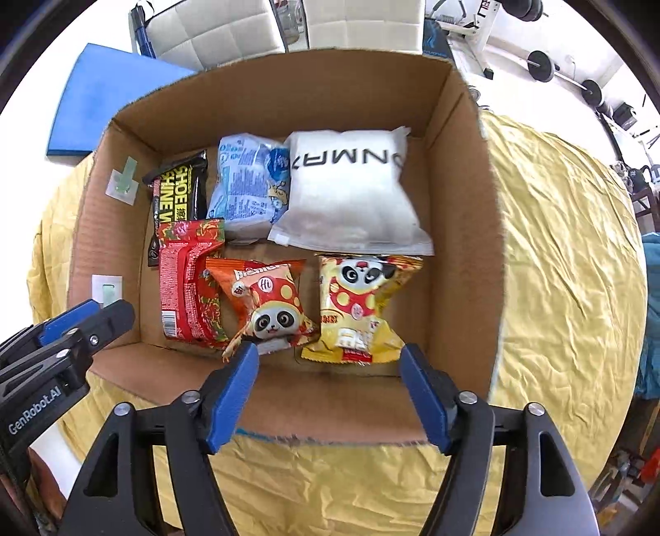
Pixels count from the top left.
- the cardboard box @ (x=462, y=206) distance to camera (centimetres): 15.2
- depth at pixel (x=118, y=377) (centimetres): 13.9
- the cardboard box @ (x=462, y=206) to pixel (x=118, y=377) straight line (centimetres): 28.8
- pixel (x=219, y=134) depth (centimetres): 22.3
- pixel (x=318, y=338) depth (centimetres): 20.3
